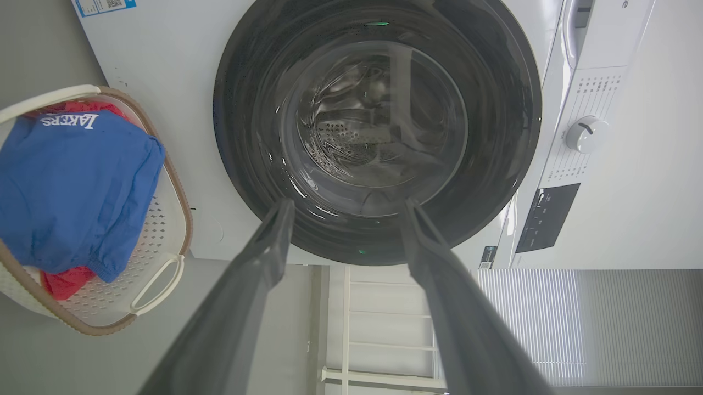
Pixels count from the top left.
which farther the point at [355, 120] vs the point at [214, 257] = the point at [214, 257]
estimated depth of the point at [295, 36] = 362 mm
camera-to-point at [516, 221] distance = 498 mm
